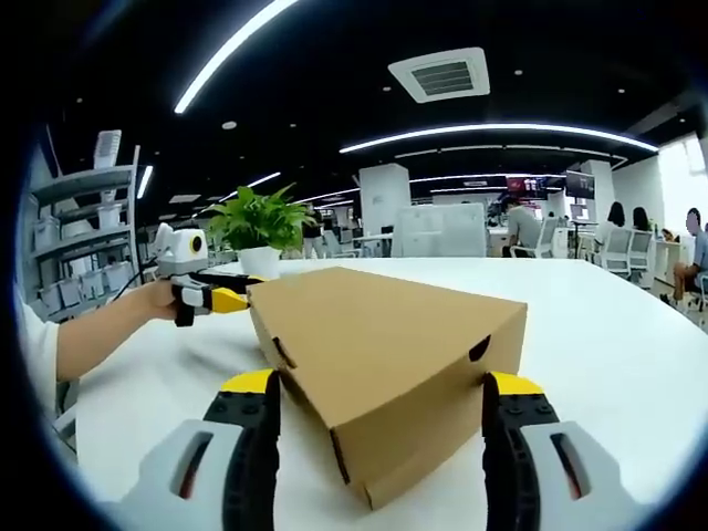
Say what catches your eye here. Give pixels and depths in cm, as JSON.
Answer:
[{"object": "potted plant", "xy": [259, 231], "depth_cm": 63.2}]

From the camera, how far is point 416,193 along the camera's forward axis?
565.5 centimetres

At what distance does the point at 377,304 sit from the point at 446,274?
52.8 cm

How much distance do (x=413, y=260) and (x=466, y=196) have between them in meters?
5.208

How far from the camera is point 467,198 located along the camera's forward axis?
17.457ft

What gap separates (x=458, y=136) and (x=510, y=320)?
15.773 feet

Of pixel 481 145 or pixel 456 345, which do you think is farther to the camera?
pixel 481 145

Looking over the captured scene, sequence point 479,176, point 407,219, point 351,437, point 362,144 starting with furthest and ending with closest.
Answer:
point 479,176
point 362,144
point 407,219
point 351,437

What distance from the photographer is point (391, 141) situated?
399.9cm

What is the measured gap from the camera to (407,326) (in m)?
0.131

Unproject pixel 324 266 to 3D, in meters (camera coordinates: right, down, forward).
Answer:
(-0.213, -0.018, 1.032)

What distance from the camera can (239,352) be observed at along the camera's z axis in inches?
11.26

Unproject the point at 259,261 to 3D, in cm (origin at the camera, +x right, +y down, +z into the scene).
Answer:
(-36.4, -2.7, 68.9)

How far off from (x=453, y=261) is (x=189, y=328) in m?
0.869

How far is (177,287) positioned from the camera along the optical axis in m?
0.225

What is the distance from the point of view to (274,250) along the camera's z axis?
72.1cm

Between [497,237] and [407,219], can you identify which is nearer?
[407,219]

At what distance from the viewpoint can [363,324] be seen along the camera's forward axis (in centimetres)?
13.9
